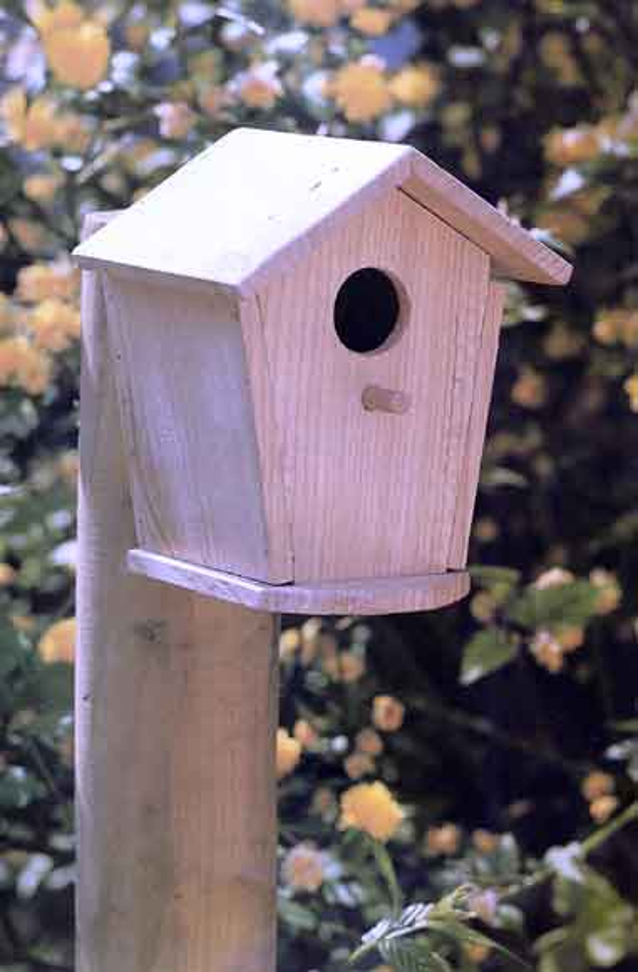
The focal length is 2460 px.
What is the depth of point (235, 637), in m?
1.240
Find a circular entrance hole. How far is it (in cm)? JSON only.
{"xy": [367, 310], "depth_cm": 122.6}
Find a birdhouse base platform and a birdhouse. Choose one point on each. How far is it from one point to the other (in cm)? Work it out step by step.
Birdhouse base platform: at (308, 594), depth ≈ 116.7 cm
Birdhouse: at (307, 357), depth ≈ 117.4 cm
Gap across the image ≈ 11.2 cm
Depth gap = 117.4 - 116.7 = 0.7 cm
Straight-line distance = sqrt(gap across the image^2 + depth gap^2) = sqrt(11.2^2 + 0.7^2) = 11.2 cm
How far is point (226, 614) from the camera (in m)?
1.242
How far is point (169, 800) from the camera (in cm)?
122.8
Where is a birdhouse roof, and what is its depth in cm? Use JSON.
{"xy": [293, 210], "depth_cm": 114.7}
